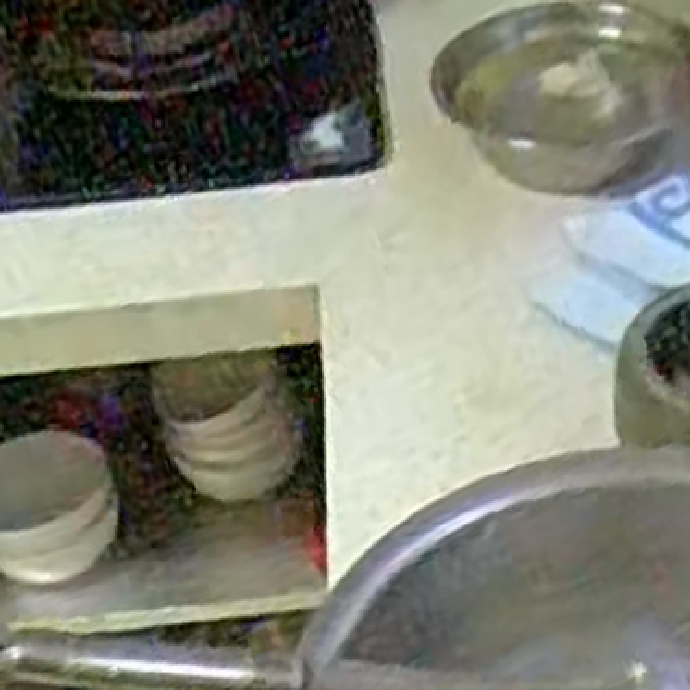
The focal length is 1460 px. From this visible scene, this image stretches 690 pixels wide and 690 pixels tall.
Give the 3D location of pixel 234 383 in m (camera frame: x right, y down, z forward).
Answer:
(-0.087, 0.031, 1.149)

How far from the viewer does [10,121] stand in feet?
4.030

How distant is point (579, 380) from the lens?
0.792m

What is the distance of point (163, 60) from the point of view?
46.51 inches

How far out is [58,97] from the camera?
3.954 feet

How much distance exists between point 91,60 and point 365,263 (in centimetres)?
38.5

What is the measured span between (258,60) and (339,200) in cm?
31.3

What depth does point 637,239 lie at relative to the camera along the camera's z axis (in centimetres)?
84.3

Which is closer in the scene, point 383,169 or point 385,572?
point 385,572

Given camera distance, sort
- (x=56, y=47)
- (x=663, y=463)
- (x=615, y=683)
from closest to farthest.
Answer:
(x=615, y=683) → (x=663, y=463) → (x=56, y=47)

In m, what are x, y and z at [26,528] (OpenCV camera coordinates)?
(-0.246, 0.142, 1.135)

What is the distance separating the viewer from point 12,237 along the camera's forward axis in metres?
0.961

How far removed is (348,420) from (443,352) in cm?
6.9

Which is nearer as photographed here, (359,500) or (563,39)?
(359,500)

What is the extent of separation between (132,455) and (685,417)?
644mm

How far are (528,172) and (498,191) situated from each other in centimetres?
2.2

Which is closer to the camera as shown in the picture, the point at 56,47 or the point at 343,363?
the point at 343,363

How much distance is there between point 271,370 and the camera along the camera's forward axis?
1148 millimetres

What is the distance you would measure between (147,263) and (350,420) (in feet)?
0.649

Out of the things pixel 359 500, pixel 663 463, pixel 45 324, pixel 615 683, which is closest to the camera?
pixel 615 683

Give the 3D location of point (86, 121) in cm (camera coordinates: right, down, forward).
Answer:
(-21.2, -18.3, 123.3)

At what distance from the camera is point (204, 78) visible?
1.214 metres

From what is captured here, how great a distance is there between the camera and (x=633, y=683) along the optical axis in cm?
54.5
